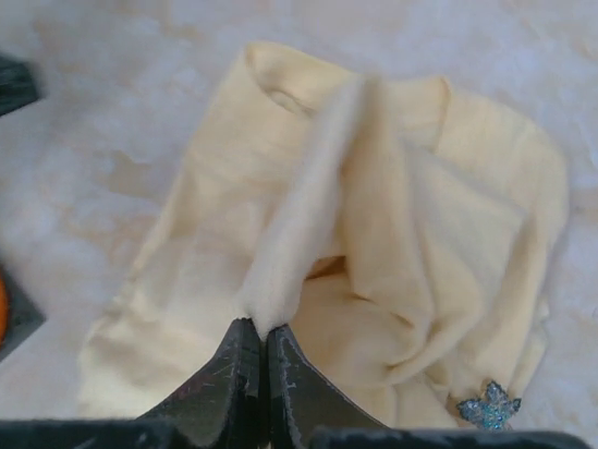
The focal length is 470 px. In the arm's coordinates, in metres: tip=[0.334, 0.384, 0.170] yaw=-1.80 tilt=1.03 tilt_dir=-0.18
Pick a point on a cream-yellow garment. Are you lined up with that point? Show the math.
Cream-yellow garment: pixel (389, 195)
Spot straight below the gripper: (287, 336)
Offset right in the picture ≈ 0.057 m
Offset up in the picture ≈ 0.073 m
Picture right, in the arm's axes = (cos(yaw), sin(yaw)) = (cos(-1.80), sin(-1.80)) = (-0.227, -0.974)
Picture up, in the arm's axes = (-sin(yaw), cos(yaw)) = (0.974, -0.227)
Move = offset right × picture right + offset up × picture up = 0.057 × (-0.227, -0.974) + 0.073 × (0.974, -0.227) = (0.058, -0.072) m
New position = tip + move = (0.334, 0.384) + (0.058, -0.072) = (0.392, 0.312) m
Length of the move = √(0.058² + (-0.072)²) = 0.092 m
Lined up (within 0.02 m)? 0.092 ≥ 0.02, so no
